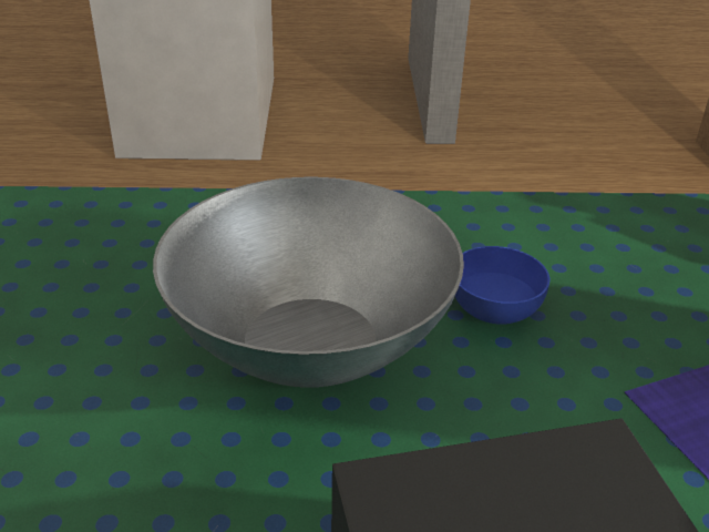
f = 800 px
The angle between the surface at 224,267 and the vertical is 39 degrees.
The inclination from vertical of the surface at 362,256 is 40 degrees.
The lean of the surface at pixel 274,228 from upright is 34 degrees.
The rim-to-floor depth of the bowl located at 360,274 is 2.1 inches.
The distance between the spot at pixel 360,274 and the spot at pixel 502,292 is 3.2 inches.
